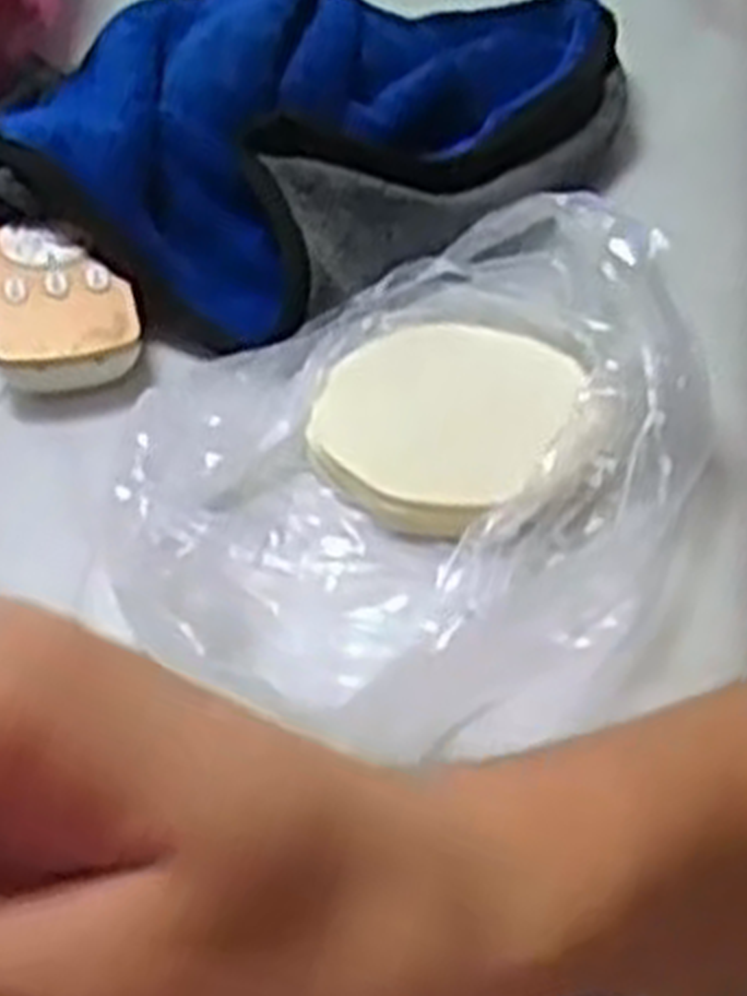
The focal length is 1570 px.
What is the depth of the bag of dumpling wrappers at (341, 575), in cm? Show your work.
Endpoints: (115, 477), (703, 477)
Physical size ≈ 15.7 cm
Size in the image = 703 − 115 = 588 px
Depth = focal length × physical size / size in the image = 1570 × 15.7 / 588 = 41.9 cm
